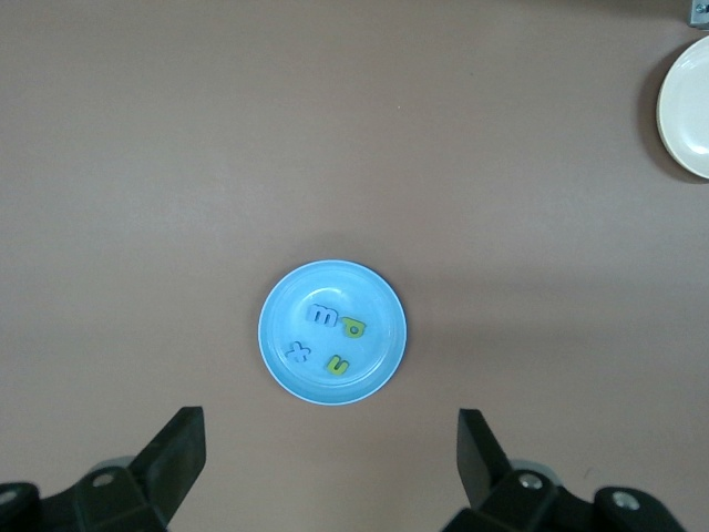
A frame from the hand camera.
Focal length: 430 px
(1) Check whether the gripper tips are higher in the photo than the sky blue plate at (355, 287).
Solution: No.
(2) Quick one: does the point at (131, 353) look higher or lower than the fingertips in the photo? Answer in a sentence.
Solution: In the photo, the point at (131, 353) appears higher than the fingertips.
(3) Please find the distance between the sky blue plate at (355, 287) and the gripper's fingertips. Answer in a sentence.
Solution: The separation between the fingertips and the sky blue plate measures 43.5 centimeters.
